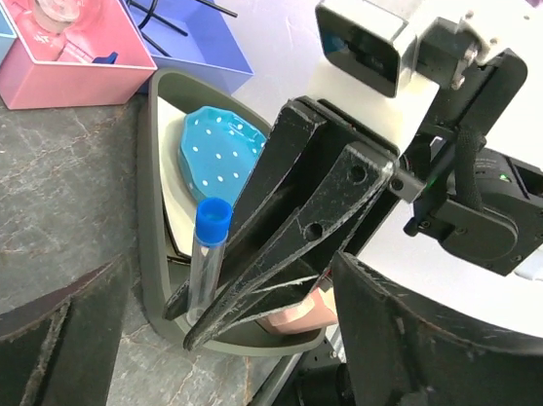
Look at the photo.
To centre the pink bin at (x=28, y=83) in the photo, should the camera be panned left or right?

left

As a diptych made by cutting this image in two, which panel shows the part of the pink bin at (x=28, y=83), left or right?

left

